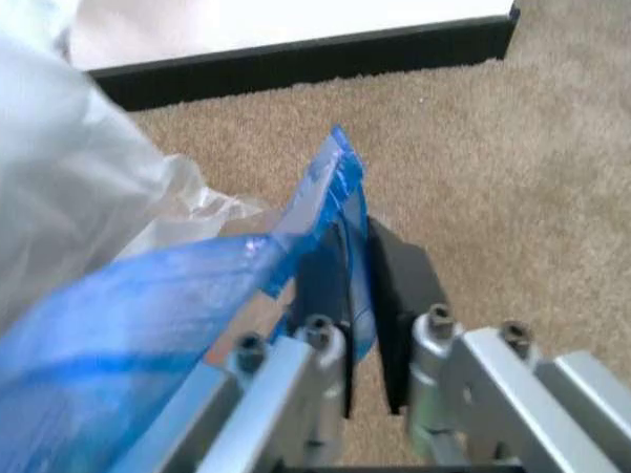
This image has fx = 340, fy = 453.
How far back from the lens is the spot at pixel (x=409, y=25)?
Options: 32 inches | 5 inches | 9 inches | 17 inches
17 inches
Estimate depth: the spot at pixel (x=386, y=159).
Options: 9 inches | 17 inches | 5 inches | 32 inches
17 inches
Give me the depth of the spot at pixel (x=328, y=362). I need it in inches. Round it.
3 inches
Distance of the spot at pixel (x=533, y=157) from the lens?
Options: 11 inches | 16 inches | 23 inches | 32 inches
16 inches
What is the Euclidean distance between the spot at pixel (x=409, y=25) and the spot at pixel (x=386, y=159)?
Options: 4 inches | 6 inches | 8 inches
6 inches
